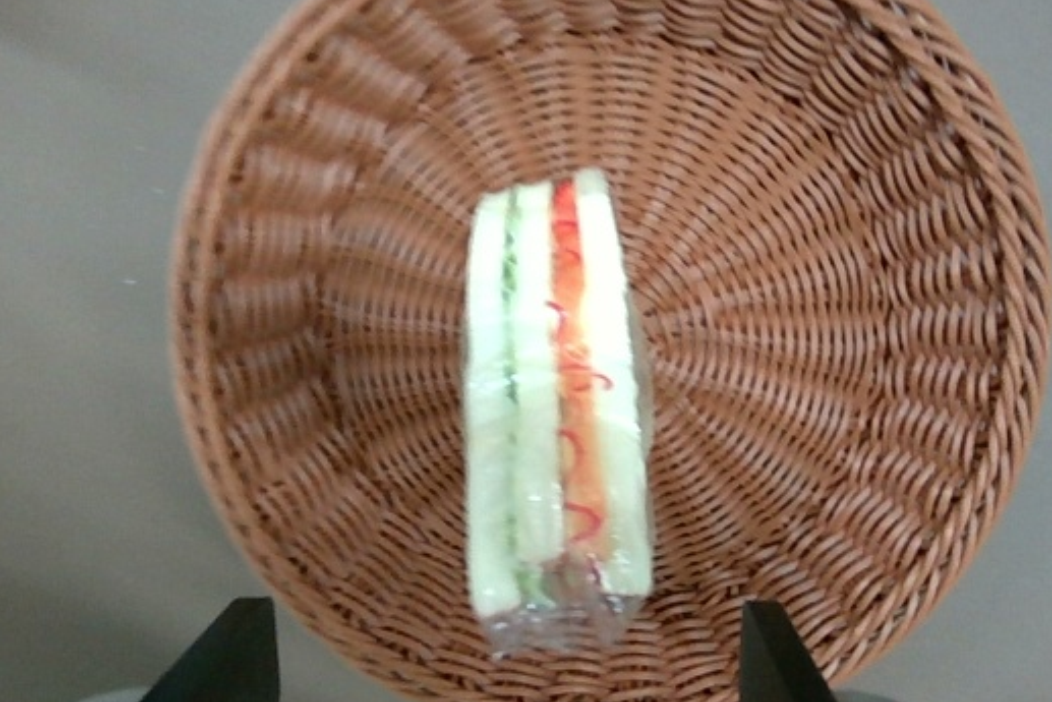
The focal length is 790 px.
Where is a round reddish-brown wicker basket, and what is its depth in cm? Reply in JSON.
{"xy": [831, 269], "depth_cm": 29.2}
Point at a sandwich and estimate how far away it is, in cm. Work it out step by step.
Location: (550, 412)
Edge pixels: (465, 414), (644, 410)
Apparent size = sqrt((644 - 465)**2 + (414 - 410)**2) = 179 px
True size ~ 5.0 cm
Distance = focal length * true size / apparent size = 790 * 5.0 / 179 = 22.1 cm
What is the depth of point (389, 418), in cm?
31.1
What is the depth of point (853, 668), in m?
0.28
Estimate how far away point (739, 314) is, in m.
0.30
